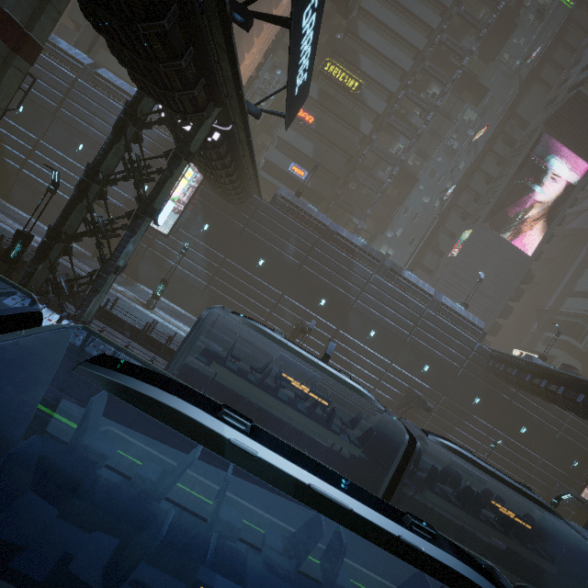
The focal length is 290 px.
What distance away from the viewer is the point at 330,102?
35.0 meters

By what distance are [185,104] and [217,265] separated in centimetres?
1619

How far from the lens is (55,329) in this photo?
392cm

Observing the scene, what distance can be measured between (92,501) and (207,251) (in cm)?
2335

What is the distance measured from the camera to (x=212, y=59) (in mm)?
9508

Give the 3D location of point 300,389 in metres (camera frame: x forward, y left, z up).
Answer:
(9.27, -0.22, -3.00)

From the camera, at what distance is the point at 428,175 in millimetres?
39375

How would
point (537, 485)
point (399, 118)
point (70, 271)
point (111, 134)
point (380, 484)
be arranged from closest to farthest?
point (380, 484) → point (111, 134) → point (70, 271) → point (537, 485) → point (399, 118)

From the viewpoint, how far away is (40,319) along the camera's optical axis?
4.25 m

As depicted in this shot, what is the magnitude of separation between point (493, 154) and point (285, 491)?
172 ft

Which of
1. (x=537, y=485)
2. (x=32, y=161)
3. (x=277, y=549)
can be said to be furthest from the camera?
(x=537, y=485)

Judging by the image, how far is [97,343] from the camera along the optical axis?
12.1m

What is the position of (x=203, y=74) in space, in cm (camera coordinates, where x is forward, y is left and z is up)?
(999, 308, 745)

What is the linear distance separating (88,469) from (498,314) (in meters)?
46.2

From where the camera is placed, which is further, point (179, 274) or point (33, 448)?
point (179, 274)

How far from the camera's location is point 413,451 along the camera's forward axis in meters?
9.77

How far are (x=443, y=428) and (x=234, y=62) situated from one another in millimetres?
31797

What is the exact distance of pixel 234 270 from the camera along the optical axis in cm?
2598

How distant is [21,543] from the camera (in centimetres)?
271

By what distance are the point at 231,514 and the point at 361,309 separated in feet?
77.6

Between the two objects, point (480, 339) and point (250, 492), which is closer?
point (250, 492)

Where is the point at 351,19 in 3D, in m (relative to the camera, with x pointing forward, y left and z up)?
(34.66, -6.77, 32.33)

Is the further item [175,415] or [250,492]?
[250,492]
